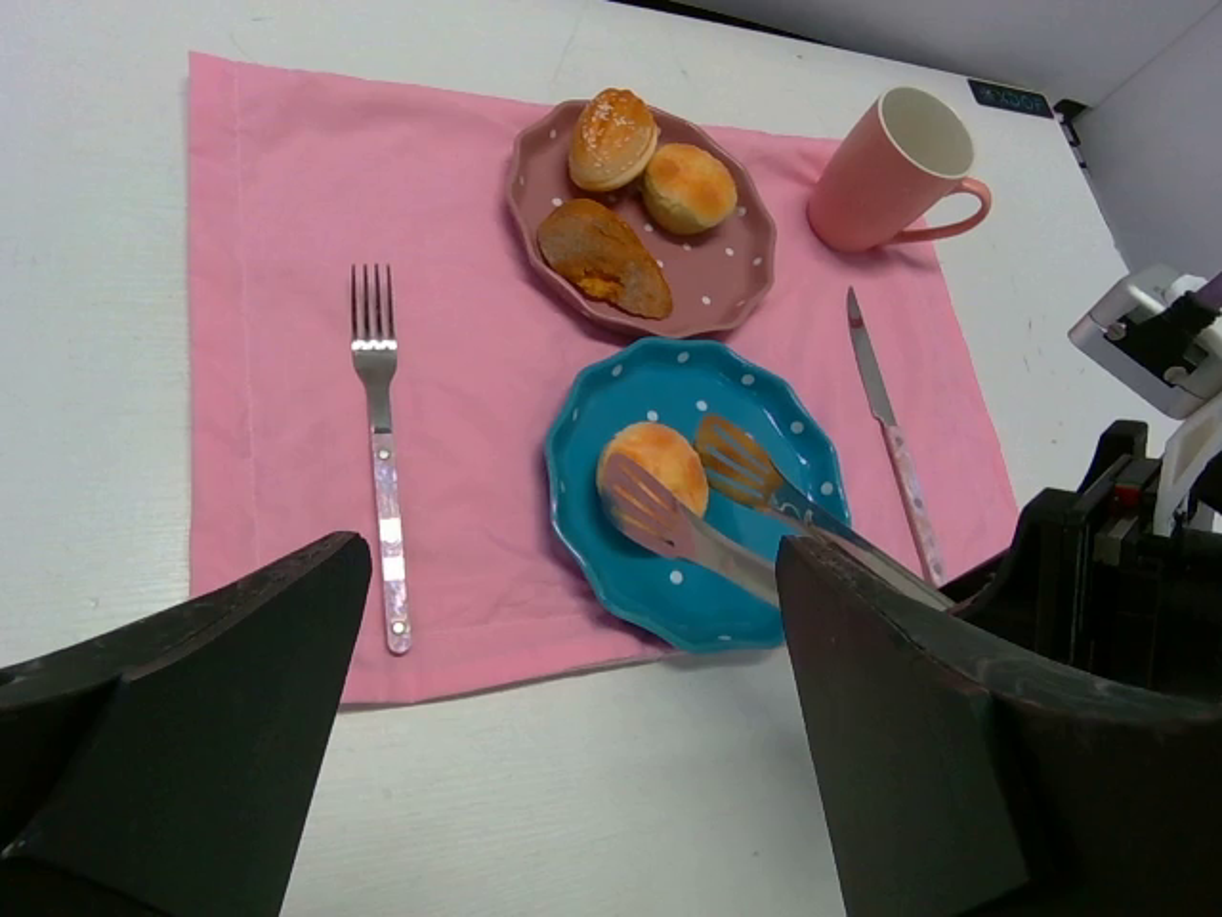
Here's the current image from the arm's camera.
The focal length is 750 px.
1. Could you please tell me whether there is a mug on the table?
Yes, there is a pink mug on the table.
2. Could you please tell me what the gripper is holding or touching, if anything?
Possibly slotted metal tongs
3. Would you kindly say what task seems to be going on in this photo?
A robot seems to be serving or moving bread between plates at a table setting.
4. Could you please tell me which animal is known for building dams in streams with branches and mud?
The beaver is known for building dams in streams.
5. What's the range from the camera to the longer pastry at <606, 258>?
47.2 centimetres.
